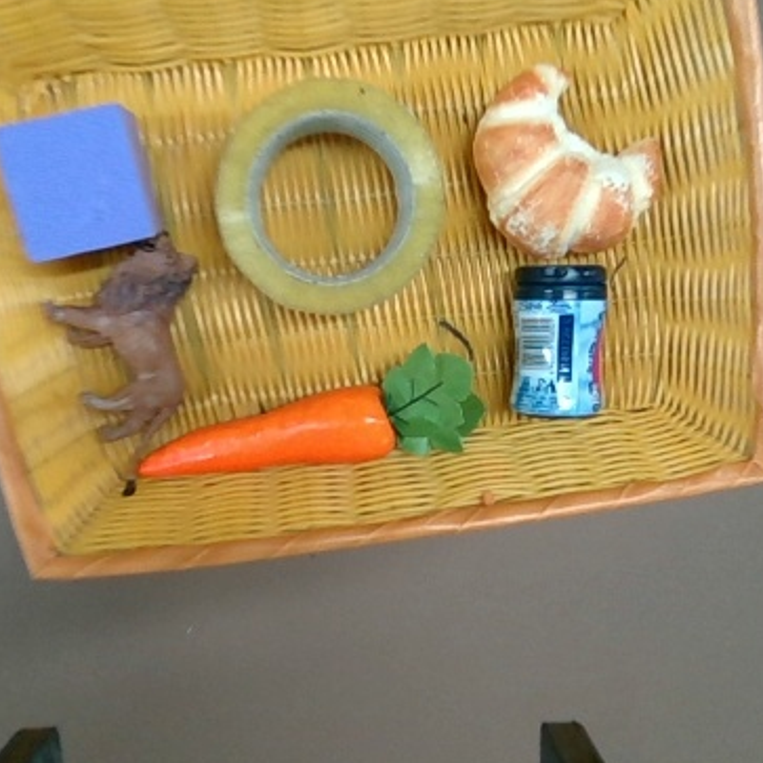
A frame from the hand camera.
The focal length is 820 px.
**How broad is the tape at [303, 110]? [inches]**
4.3 inches

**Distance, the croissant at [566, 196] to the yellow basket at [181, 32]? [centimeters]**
20.6 centimeters

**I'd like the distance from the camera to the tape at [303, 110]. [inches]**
15.2 inches

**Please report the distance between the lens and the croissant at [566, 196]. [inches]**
15.8 inches

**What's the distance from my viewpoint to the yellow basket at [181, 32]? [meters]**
0.397 meters

